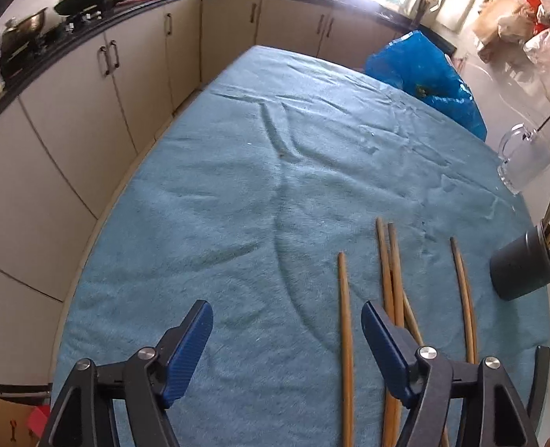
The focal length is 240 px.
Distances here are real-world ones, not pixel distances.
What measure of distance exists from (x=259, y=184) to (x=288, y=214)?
40 millimetres

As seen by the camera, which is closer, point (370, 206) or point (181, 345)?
point (181, 345)

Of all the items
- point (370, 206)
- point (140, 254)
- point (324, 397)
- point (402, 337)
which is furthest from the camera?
point (370, 206)

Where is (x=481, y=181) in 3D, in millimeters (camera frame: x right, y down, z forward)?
(372, -85, 317)

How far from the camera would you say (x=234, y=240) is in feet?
0.64

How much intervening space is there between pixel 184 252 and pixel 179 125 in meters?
0.16

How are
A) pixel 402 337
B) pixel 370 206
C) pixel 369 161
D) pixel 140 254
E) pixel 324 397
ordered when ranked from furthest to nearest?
pixel 369 161 → pixel 370 206 → pixel 140 254 → pixel 324 397 → pixel 402 337

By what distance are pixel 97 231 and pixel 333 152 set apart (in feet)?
3.50

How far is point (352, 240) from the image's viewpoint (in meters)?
0.21

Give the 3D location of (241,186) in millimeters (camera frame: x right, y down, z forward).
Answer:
(-31, -35, 222)

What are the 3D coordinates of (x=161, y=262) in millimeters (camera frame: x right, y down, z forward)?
(-89, 30, 173)

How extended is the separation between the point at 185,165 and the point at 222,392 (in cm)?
20.1

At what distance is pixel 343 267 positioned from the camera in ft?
0.64

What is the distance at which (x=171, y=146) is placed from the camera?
0.767 ft

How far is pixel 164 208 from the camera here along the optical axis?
0.20 m

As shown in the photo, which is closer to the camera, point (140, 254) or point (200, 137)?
point (140, 254)

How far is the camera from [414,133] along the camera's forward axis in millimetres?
331

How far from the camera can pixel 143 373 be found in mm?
62

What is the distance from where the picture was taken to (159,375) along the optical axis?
0.07 metres

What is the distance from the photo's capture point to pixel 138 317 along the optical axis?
149mm

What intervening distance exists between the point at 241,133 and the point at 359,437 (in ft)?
1.03

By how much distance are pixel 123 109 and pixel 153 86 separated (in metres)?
0.23
